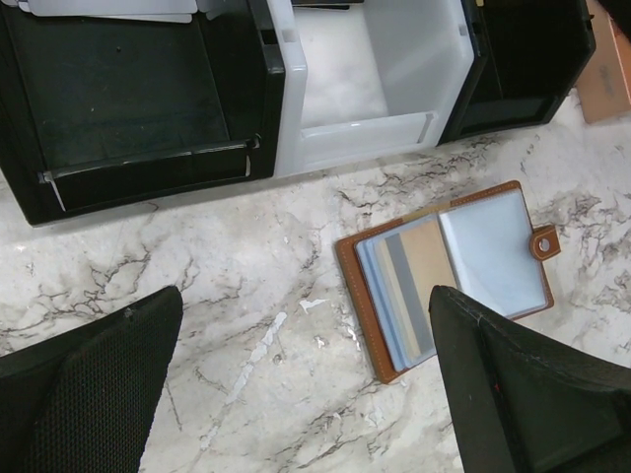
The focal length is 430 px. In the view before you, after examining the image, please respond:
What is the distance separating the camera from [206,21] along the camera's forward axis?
248 mm

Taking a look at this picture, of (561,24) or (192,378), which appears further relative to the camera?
(561,24)

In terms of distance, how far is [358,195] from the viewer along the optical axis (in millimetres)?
299

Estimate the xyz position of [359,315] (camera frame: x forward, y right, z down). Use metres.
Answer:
(0.289, 0.030, 0.054)

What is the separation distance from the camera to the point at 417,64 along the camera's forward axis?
275mm

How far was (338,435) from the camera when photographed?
27.9 cm

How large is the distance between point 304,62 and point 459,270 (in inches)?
7.64

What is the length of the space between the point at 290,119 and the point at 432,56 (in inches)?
4.27

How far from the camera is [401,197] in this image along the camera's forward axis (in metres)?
0.314

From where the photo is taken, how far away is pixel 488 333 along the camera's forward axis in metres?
0.098

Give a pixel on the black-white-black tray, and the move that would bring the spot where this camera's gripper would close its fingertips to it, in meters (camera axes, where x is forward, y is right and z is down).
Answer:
(264, 99), offset (0.053, -0.020, -0.085)

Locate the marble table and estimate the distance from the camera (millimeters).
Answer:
(201,256), 253 millimeters

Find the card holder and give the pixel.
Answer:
[448, 281]

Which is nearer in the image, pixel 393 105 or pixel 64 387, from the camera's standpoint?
pixel 64 387

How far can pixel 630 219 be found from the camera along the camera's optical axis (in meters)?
0.429

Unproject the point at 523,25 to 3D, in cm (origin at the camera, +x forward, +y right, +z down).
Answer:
(32.9, 16.2, -16.5)

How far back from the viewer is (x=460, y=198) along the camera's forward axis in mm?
320

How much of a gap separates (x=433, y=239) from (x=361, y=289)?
6.8 cm

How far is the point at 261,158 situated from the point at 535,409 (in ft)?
0.597

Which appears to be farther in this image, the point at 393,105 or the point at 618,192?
the point at 618,192
